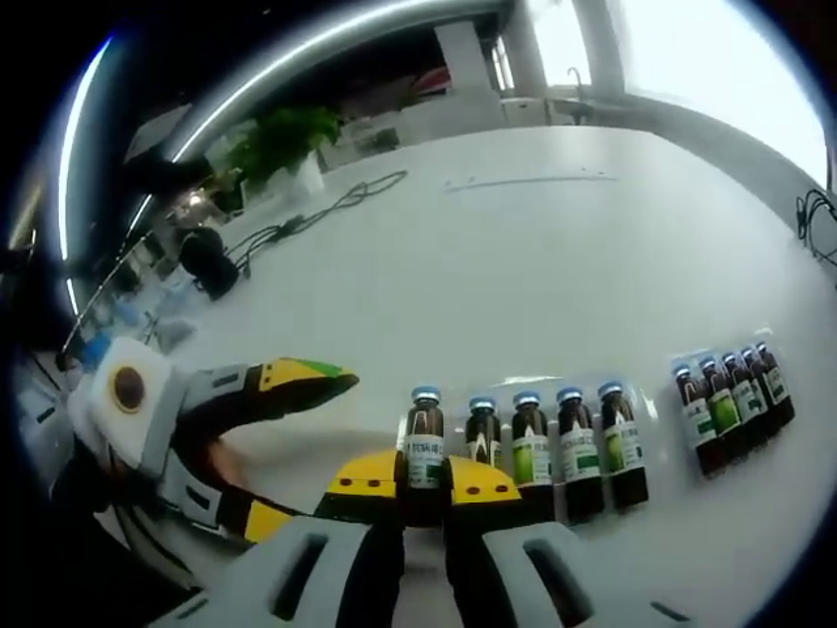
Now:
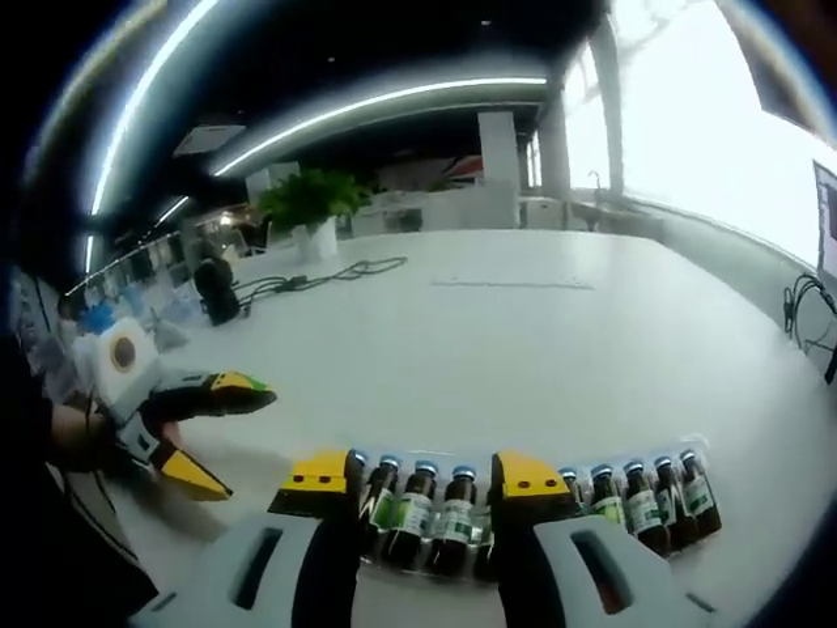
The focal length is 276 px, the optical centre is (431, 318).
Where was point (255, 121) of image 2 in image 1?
[200, 94]
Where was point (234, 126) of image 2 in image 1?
[179, 108]
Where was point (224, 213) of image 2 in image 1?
[192, 194]
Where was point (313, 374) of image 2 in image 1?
[349, 315]
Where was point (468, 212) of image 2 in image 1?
[446, 122]
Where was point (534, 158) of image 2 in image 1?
[501, 62]
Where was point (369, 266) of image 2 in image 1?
[368, 187]
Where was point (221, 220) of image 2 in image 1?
[191, 201]
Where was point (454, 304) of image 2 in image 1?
[480, 205]
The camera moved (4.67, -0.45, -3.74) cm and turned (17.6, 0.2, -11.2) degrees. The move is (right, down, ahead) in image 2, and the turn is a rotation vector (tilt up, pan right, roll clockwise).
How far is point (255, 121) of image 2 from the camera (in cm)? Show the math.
In image 1: (200, 94)
Lens distortion: too large to triangulate
Estimated depth ≈ 250.2 cm
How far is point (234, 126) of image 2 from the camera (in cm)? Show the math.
In image 1: (179, 108)
Lens distortion: too large to triangulate
Estimated depth ≈ 233.1 cm
